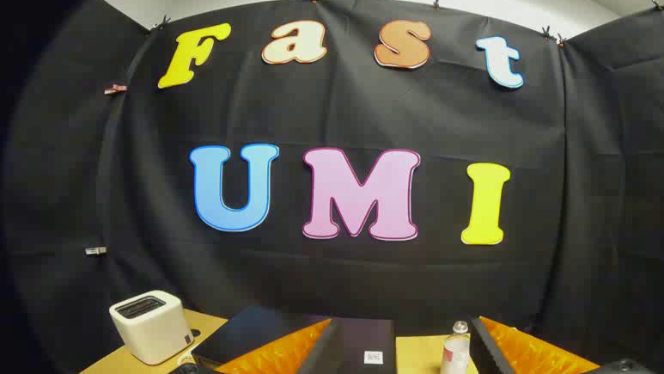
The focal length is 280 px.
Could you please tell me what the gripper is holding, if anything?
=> Nothing that can be seen
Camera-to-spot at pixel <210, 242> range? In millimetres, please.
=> It's roughly 926 mm from the lens.
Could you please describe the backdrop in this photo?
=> It is a black cloth backdrop with large colourful letters on it.
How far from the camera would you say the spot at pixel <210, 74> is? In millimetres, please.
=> About 987 mm from the camera.
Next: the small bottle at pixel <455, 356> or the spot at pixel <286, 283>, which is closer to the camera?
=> Looks like the small bottle at pixel <455, 356>.
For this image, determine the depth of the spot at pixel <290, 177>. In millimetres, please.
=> The camera is 902 mm from the spot at pixel <290, 177>.
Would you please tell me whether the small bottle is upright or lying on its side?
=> Upright
